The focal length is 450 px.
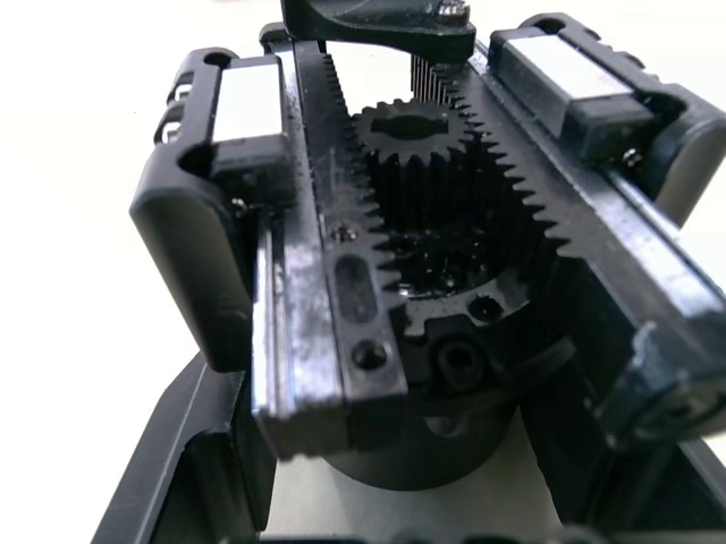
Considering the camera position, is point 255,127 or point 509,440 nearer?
point 255,127

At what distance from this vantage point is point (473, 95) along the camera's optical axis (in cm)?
6.4

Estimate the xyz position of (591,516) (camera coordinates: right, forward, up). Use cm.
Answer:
(3.4, 6.3, -3.6)

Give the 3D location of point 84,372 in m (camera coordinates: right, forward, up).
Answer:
(-0.064, 0.102, -0.024)

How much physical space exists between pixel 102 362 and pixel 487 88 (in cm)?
10.1

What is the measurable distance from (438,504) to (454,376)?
0.039 m

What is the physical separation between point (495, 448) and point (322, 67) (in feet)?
0.240

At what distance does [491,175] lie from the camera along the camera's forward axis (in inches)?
2.22

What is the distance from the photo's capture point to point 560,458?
6.7 cm

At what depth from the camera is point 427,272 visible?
0.065 m

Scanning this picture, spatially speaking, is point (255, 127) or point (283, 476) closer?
point (255, 127)

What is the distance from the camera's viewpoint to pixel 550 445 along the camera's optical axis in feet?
0.226

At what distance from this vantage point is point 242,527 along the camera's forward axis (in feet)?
0.209

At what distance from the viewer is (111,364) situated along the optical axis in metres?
0.102

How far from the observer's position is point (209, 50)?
0.221 feet

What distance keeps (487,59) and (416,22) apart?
1.3 cm

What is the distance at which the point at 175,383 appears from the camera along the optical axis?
0.211 ft

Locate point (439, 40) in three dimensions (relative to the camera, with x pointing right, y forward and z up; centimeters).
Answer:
(1.3, 7.0, 3.7)

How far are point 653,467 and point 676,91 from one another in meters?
0.048

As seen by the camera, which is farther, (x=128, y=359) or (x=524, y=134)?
(x=128, y=359)
